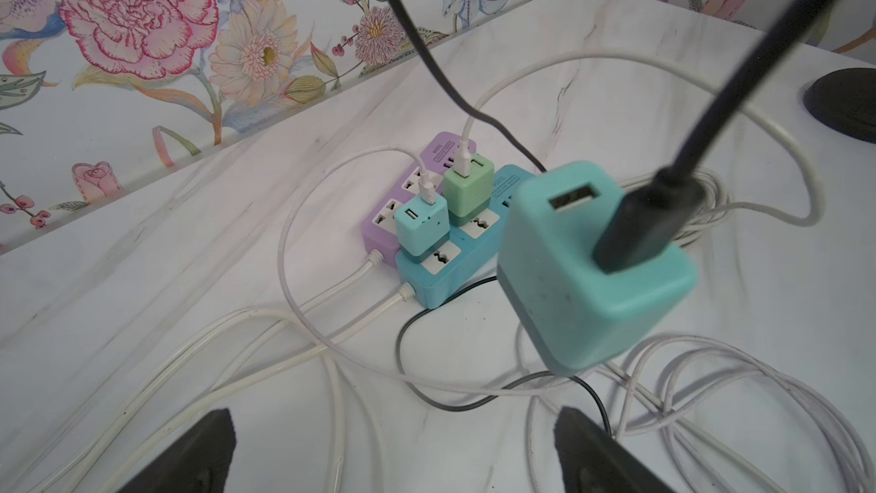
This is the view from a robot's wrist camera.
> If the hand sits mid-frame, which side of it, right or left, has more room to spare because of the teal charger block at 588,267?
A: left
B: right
A
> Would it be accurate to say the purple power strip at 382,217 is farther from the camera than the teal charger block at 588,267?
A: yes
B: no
A
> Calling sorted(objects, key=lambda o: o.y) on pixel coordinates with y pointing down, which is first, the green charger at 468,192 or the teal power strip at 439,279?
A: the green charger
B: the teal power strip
A
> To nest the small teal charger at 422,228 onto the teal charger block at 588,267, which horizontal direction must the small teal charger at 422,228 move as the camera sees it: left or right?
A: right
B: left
A
